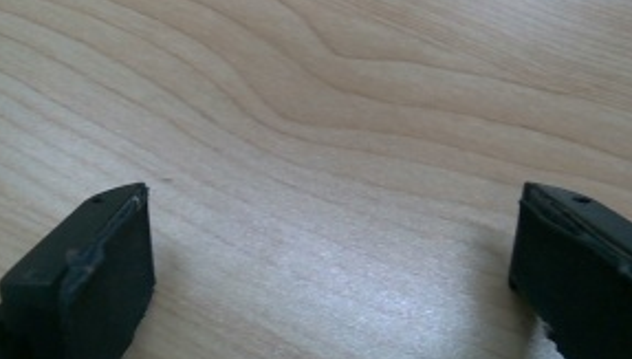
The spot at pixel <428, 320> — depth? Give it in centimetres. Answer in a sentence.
The distance from the camera to the spot at pixel <428, 320> is 10.2 centimetres.
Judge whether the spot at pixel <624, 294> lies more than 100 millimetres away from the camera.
no
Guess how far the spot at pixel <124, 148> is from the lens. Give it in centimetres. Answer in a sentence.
Measured from the camera, the spot at pixel <124, 148> is 11.8 centimetres away.
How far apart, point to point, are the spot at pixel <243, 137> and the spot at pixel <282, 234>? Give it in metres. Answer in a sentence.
The direct distance between the spot at pixel <243, 137> and the spot at pixel <282, 234> works out to 0.028 metres.
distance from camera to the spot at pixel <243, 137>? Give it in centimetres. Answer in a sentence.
The distance between the lens and the spot at pixel <243, 137> is 12.0 centimetres.
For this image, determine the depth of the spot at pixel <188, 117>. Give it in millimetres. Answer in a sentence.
The camera sees the spot at pixel <188, 117> at a depth of 122 millimetres.
